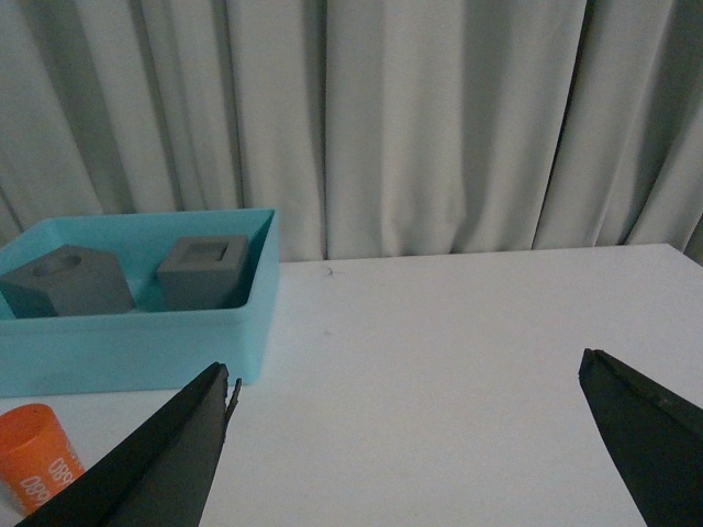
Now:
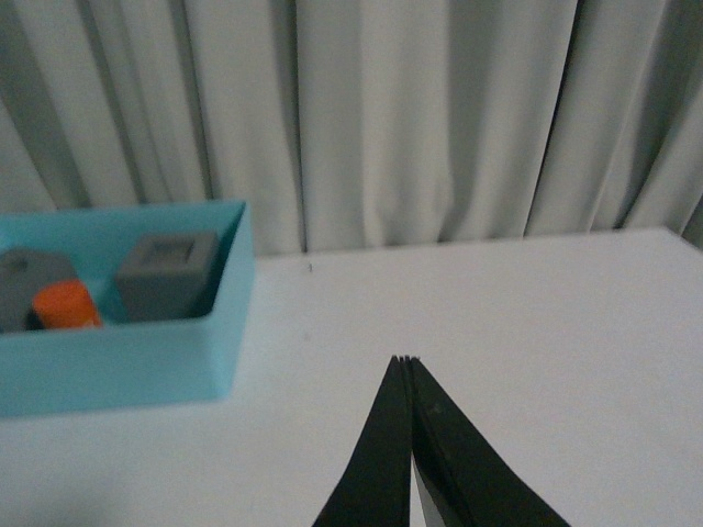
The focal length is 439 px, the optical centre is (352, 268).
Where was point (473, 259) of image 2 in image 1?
[484, 269]
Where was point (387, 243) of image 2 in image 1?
[402, 253]
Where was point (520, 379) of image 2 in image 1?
[525, 375]
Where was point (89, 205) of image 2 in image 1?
[134, 212]
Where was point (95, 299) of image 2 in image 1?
[134, 295]
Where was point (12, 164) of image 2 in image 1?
[68, 172]
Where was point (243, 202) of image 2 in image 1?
[272, 210]
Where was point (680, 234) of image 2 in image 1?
[682, 251]
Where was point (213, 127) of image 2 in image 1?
[248, 142]
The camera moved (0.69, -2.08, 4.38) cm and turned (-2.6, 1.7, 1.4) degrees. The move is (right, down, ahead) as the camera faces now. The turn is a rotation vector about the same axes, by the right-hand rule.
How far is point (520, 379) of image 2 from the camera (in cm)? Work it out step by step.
Same point in image 1: (525, 375)
Lens distortion: small
With the camera's turn undone = (525, 375) rotated by (2.6, -1.7, -1.4) degrees = (511, 349)
Parallax in y = 349 - 379 = -30 px
Pixels from centre = 349 - 268 = 81 px
Depth = (focal length * move down - pixels from centre * move ahead) / parallax = (439 * (-2.08) - 81 * 4.38) / (-30) = (-913.12 - 354.78) / (-30) = -1267.9 / (-30) = 42.3 cm
